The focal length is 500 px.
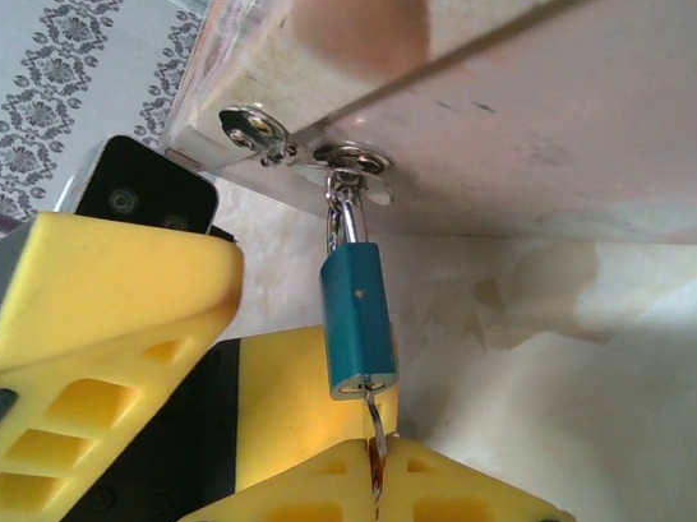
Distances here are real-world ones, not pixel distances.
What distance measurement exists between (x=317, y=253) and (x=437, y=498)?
19.3 centimetres

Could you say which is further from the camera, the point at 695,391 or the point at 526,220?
the point at 526,220

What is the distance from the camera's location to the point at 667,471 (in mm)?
83

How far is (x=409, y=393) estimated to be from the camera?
0.153m

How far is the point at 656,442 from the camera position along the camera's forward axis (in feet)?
0.282

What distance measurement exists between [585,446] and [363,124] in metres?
0.076

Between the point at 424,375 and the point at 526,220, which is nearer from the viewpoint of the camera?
the point at 526,220

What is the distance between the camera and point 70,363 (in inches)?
2.86

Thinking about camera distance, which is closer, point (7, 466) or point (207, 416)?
point (7, 466)

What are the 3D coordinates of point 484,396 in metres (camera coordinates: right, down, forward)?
(0.035, 0.035, 0.126)

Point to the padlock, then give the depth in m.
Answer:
(360,326), 0.084 m

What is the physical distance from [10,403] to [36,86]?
2.182ft

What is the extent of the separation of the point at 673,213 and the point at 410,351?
94 millimetres

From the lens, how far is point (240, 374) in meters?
0.142

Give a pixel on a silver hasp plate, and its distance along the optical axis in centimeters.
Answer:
[255, 133], 9.2 centimeters

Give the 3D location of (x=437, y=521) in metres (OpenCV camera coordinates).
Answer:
(0.013, 0.037, 0.070)

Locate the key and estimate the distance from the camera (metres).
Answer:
[374,429], 0.088 metres

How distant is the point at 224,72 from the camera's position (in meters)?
0.083

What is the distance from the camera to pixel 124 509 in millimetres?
125

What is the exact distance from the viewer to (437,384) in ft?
0.470
